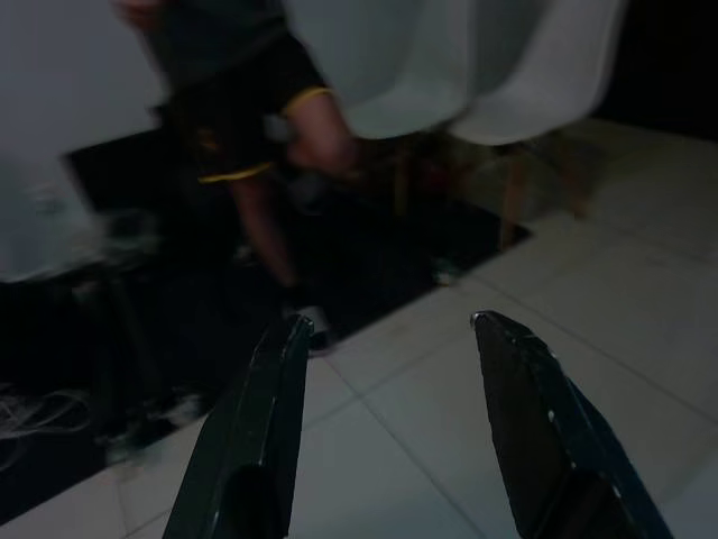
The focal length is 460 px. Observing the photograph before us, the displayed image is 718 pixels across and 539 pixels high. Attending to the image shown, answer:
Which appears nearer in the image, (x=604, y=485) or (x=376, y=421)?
(x=604, y=485)

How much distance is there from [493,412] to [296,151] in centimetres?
97.9

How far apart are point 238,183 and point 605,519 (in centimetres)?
110.8

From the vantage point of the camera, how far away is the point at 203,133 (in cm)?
100.7

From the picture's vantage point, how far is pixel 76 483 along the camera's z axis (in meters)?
0.966

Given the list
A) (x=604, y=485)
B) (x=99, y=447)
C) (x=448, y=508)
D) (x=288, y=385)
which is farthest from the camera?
(x=99, y=447)

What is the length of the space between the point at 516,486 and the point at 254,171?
1.047 m

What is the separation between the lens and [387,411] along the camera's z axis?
1.077 m

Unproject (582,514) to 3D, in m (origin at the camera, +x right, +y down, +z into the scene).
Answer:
(0.032, 0.036, 0.067)

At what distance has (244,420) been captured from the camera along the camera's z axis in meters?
0.072

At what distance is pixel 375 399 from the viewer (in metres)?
1.114

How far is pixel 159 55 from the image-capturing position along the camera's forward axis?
3.109 feet

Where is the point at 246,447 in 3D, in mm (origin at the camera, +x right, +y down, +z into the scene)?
(-17, 26, 68)

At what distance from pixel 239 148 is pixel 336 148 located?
9.73 inches

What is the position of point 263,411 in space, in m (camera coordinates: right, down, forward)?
(-0.016, 0.023, 0.073)

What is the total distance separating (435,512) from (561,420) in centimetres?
92.4

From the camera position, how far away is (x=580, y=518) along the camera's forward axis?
67 mm

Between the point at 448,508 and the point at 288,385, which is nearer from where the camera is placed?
the point at 288,385

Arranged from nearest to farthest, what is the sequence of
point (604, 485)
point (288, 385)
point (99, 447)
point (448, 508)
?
point (604, 485) → point (288, 385) → point (448, 508) → point (99, 447)

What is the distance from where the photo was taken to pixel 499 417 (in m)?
0.094

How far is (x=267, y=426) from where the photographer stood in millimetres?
71

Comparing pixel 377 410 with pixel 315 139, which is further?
pixel 377 410

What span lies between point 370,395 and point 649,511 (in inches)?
43.21
